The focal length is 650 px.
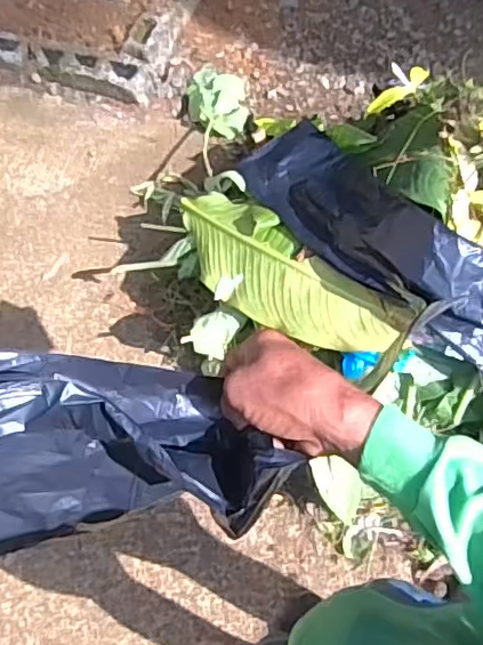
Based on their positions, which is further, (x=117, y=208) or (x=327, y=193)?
(x=117, y=208)

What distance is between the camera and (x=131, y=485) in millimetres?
511

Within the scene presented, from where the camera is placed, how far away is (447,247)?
1.052 meters

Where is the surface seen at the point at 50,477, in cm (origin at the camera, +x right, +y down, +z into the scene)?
(-14.2, 11.7, 49.0)

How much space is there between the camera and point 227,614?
1.325 m

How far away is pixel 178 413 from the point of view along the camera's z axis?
473mm

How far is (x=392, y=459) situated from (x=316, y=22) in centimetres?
187.6

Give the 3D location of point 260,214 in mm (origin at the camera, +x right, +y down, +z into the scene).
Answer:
(42, -223, 1355)

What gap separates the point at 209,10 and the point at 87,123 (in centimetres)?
52.2

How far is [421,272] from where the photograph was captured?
1062 millimetres

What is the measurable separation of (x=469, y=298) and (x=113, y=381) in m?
0.788

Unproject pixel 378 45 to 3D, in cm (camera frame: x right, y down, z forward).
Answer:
(40.4, -81.1, 192.3)

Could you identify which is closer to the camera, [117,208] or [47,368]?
[47,368]

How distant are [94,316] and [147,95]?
66.4 centimetres

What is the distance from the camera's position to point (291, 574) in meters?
1.334

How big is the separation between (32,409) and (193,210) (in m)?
1.069

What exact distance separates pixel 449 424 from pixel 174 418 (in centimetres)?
89.1

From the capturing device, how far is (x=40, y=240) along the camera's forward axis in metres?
1.764

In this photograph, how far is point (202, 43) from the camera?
77.02 inches

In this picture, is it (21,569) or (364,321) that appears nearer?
(364,321)

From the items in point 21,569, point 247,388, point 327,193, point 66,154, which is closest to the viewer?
point 247,388

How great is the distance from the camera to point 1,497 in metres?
0.484

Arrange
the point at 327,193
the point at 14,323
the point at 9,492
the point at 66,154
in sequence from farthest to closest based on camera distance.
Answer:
1. the point at 66,154
2. the point at 14,323
3. the point at 327,193
4. the point at 9,492
